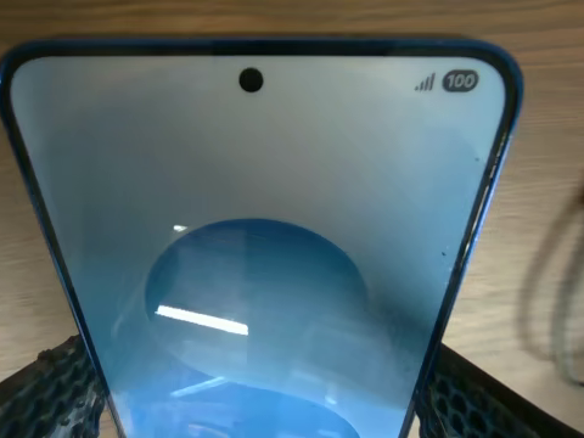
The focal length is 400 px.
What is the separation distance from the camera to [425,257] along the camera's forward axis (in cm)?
7.3

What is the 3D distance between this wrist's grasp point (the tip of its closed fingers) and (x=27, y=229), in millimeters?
113

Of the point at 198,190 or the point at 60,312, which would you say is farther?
the point at 60,312

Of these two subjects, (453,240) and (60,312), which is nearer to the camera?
(453,240)

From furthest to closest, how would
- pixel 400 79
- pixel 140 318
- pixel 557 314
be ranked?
pixel 557 314 > pixel 140 318 > pixel 400 79

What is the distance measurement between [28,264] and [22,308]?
0.85 inches

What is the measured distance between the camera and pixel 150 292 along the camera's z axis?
0.077 metres

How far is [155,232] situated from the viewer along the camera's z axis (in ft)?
0.235

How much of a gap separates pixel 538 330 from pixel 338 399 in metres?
0.201

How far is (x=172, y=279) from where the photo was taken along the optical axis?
3.00 inches

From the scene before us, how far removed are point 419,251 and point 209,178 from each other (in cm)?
3.9

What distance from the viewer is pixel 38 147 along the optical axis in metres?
0.061

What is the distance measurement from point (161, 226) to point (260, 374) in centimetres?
4.2

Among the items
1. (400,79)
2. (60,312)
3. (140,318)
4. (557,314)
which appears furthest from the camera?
(557,314)

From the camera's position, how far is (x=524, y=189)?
19.7cm

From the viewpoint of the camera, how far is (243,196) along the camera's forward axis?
0.069 m

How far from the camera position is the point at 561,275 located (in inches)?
8.94

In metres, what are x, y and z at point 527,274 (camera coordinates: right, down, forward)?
(0.127, 0.030, 0.220)

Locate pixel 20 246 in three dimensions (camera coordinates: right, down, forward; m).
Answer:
(-0.107, 0.011, 0.148)

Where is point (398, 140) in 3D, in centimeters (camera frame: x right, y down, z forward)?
(1.6, -1.2, 6.3)

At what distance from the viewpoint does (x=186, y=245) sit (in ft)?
0.240

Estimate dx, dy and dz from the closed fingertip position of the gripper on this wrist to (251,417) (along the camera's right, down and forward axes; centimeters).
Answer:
(-0.3, 1.5, 0.2)

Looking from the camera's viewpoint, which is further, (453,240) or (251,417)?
(251,417)

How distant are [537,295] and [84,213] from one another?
241 millimetres

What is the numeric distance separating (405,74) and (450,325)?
0.195 meters

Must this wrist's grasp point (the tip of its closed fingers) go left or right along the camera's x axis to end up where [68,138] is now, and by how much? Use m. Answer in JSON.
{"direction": "left", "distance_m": 0.029}

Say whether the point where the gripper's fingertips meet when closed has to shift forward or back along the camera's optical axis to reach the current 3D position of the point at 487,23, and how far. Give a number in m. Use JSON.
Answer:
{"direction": "forward", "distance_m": 0.066}
